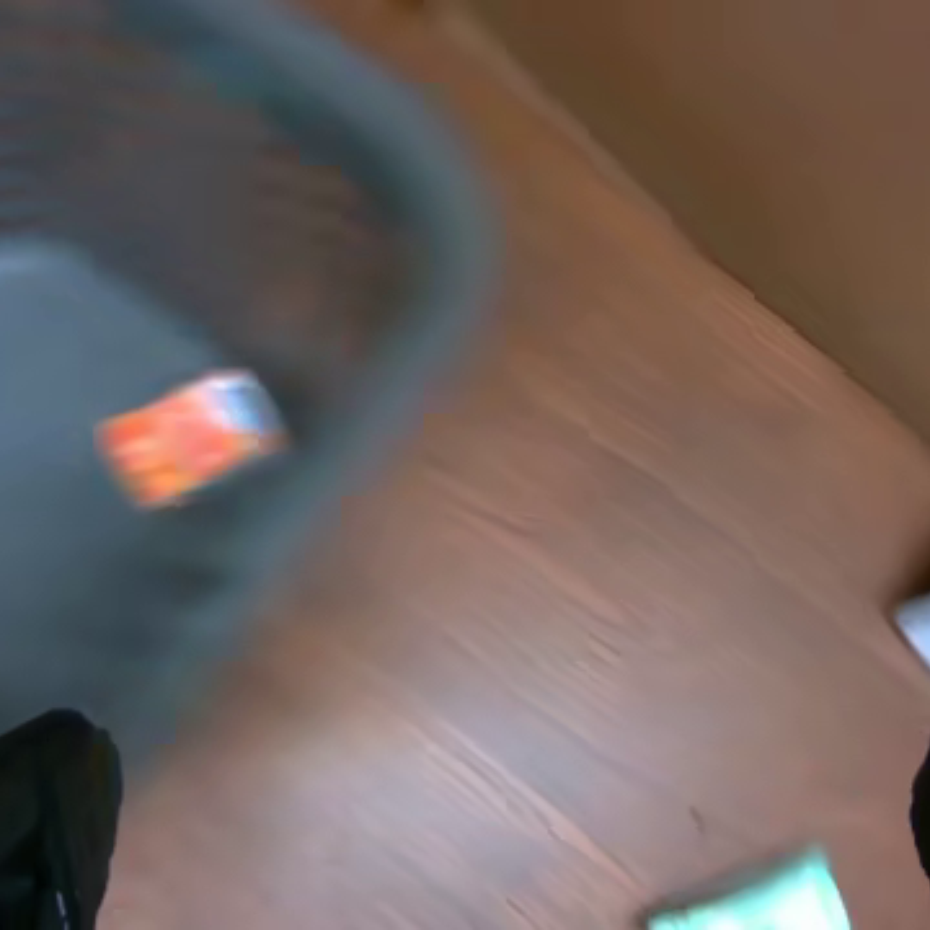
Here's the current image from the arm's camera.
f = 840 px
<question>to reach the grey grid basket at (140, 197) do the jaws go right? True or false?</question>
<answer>false</answer>
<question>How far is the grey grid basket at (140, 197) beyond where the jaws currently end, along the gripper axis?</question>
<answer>33.1 centimetres</answer>
